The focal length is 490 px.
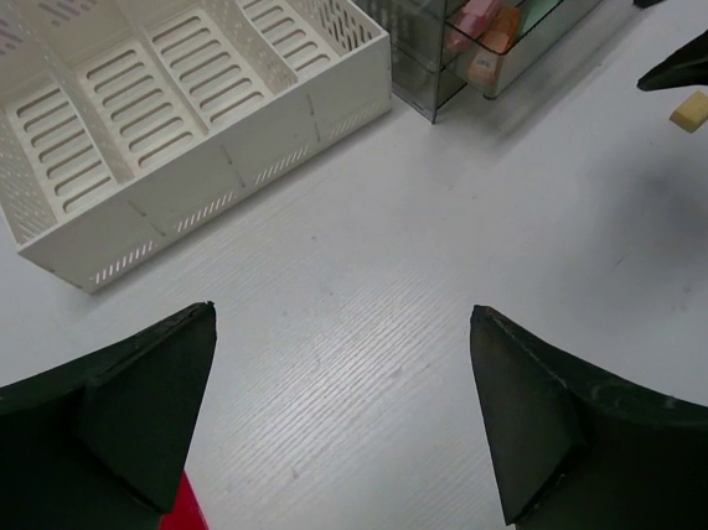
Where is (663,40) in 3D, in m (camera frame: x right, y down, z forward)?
(0.308, -0.223, 0.473)

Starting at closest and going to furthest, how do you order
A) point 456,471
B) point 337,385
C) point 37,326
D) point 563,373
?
1. point 563,373
2. point 456,471
3. point 337,385
4. point 37,326

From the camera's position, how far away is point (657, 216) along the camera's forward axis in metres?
0.401

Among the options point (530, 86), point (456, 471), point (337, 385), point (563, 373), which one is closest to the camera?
point (563, 373)

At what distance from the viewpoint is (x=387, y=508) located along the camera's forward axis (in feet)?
1.101

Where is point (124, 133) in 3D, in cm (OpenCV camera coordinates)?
(-22.9, -13.2, 48.3)

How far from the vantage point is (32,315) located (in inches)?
16.43

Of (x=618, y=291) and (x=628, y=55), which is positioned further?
(x=628, y=55)

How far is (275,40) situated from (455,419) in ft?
1.355

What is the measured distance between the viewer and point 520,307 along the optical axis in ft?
1.254

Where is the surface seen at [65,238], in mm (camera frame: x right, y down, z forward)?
(-211, -19, 354)

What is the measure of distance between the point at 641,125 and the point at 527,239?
0.162 m

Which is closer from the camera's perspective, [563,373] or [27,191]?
[563,373]

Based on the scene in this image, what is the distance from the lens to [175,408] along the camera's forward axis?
120 millimetres

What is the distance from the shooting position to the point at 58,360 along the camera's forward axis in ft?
1.312

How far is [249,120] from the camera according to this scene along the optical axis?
14.67 inches

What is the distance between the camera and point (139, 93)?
49.7 cm

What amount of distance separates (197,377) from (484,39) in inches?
14.93

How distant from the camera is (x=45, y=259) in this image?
0.358m

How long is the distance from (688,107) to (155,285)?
496mm

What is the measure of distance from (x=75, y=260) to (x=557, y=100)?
444 millimetres

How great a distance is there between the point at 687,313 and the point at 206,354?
37.4cm
